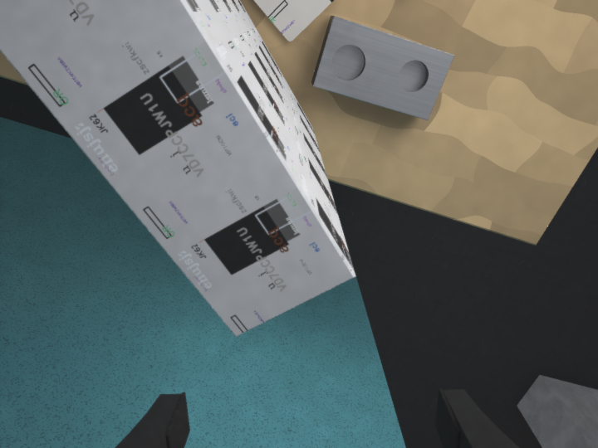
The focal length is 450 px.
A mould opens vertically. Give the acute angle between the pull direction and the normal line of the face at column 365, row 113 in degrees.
Approx. 0 degrees.
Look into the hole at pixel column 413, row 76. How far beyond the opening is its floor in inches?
Approx. 0.3 inches.
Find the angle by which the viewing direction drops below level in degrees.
Approx. 65 degrees.
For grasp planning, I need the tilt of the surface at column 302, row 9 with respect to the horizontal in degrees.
Approx. 0 degrees.
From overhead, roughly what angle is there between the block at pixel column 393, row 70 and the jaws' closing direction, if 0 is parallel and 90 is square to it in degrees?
Approx. 18 degrees.
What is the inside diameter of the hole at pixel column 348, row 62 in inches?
Approx. 1.0 inches.
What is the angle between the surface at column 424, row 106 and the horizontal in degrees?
Approx. 0 degrees.
